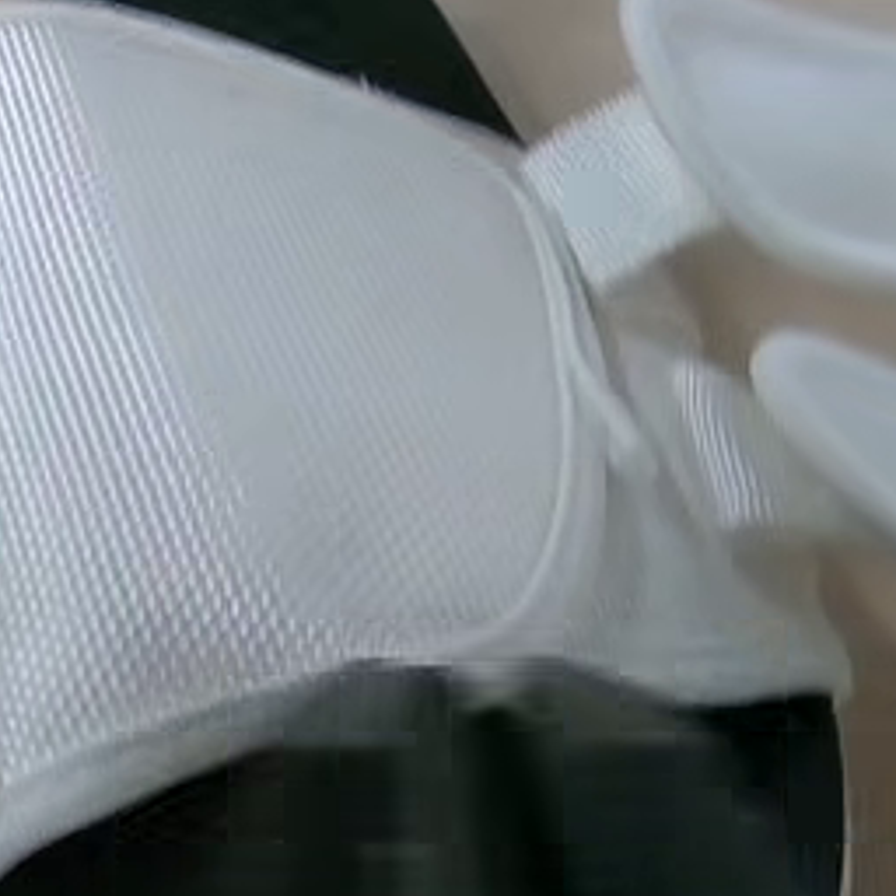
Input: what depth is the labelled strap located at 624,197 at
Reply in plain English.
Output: The range from the camera to the labelled strap located at 624,197 is 6.4 in.
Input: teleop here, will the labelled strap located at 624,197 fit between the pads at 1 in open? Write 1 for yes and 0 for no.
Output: 1
